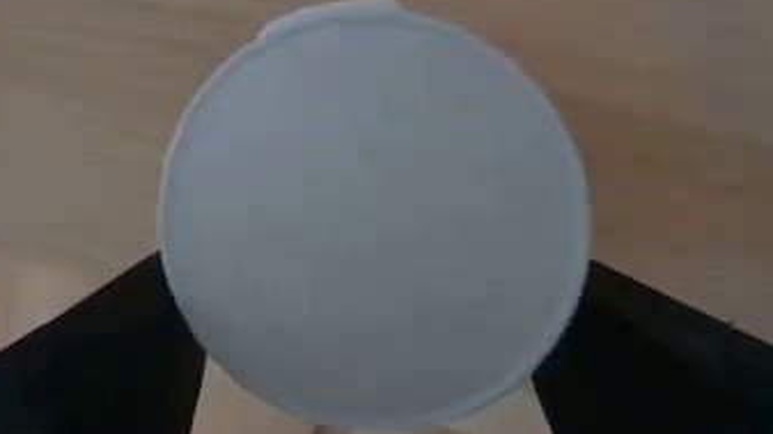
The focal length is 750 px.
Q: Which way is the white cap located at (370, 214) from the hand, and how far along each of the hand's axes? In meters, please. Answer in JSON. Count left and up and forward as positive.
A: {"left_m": 0.004, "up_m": 0.023, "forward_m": -0.028}
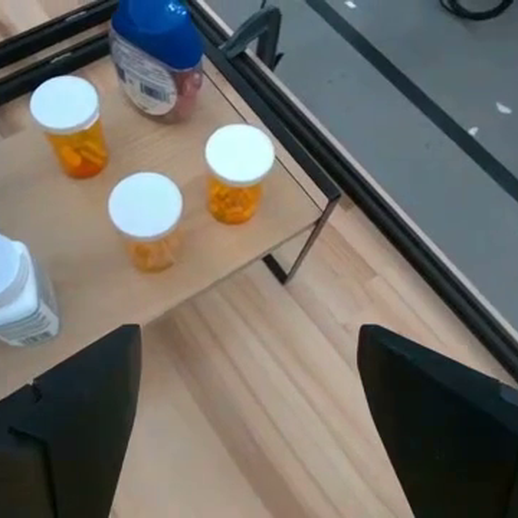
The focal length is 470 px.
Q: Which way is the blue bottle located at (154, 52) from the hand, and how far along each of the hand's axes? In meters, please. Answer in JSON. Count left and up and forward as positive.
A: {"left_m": 0.050, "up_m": 0.079, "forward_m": 0.257}
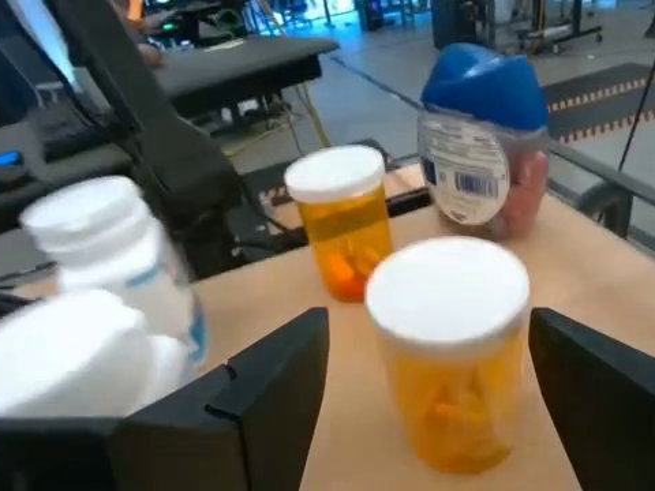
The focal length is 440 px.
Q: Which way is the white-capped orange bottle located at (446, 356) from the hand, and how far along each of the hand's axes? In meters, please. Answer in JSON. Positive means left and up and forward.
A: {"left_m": -0.004, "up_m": -0.011, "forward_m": 0.002}
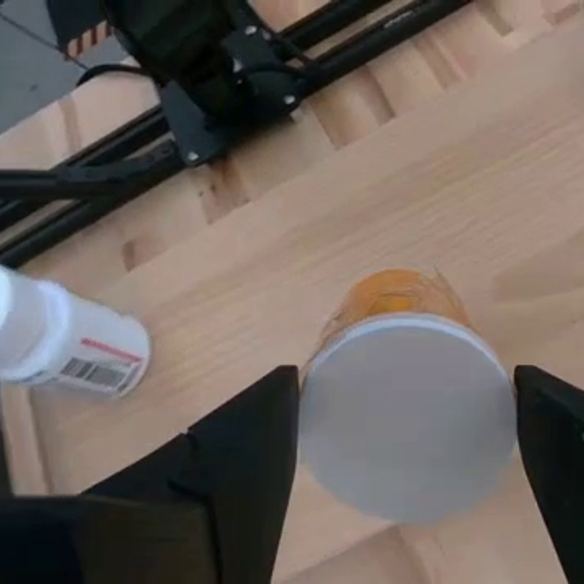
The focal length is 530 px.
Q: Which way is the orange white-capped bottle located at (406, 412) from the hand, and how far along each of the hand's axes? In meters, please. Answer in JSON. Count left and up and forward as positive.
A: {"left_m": 0.001, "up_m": -0.006, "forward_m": -0.002}
